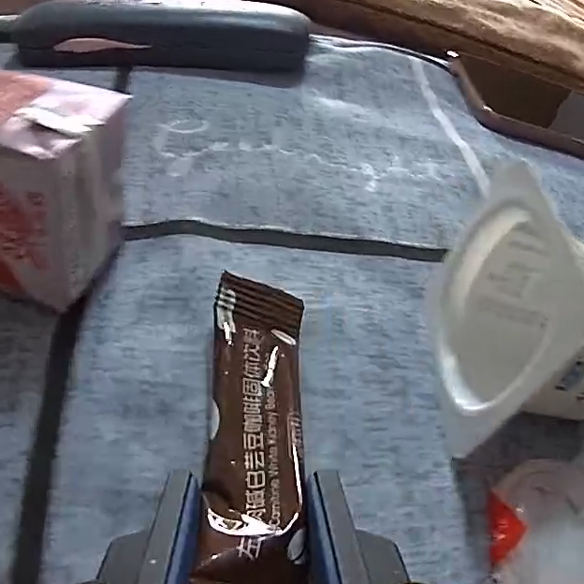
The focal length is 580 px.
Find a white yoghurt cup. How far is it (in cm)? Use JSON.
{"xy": [548, 317], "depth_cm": 12.0}
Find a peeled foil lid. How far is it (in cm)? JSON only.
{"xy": [551, 542], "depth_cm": 12.9}
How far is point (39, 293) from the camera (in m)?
0.148
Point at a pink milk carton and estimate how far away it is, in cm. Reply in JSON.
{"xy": [1, 183], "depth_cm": 12.5}
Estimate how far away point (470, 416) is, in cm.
13.9
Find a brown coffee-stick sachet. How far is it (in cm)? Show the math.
Pixel: (254, 444)
Opposite edges: (206, 456), (302, 461)
Apparent size = √((302 − 206)² + (461 − 456)²) = 96 px
Physical size ≈ 2.1 cm
Distance from the camera = focal length × physical size / apparent size = 580 × 2.1 / 96 = 12.7 cm
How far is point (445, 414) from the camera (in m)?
0.149
